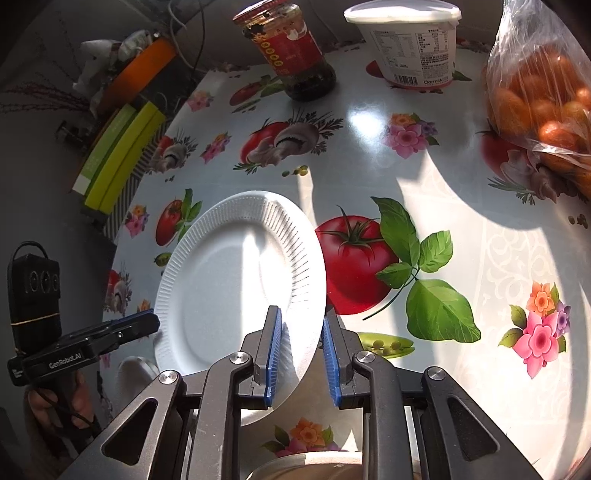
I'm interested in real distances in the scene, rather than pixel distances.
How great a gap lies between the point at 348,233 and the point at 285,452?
0.536ft

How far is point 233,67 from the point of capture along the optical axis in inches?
15.35

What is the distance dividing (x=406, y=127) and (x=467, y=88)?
10.2 centimetres

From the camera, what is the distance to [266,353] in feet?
0.264

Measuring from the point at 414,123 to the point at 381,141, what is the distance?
0.125 ft

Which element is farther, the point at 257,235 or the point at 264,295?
the point at 257,235

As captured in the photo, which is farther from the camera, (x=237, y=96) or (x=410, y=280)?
(x=237, y=96)

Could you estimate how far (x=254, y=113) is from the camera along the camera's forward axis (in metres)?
0.288

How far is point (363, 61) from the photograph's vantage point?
23.6cm

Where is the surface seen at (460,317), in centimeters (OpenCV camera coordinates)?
(9.3, 4.3, 10.2)

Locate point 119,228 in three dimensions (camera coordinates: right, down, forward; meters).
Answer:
(-0.395, -0.031, 0.416)

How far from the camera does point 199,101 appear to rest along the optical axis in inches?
14.44

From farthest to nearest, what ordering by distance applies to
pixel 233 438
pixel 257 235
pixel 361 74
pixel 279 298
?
pixel 361 74 > pixel 257 235 > pixel 279 298 > pixel 233 438

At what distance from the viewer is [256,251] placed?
0.539 feet

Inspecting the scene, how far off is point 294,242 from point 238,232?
6.1 cm

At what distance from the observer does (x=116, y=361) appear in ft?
0.827

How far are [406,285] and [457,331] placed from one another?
4.3cm

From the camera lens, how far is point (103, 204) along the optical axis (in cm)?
37.5

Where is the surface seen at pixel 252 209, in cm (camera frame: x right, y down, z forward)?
(-3.2, -2.3, 17.1)

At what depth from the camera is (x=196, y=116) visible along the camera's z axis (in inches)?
14.33

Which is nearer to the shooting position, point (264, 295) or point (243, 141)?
point (264, 295)

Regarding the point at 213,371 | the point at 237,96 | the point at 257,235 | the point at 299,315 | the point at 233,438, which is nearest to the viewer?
the point at 233,438

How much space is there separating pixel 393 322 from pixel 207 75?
0.518 m
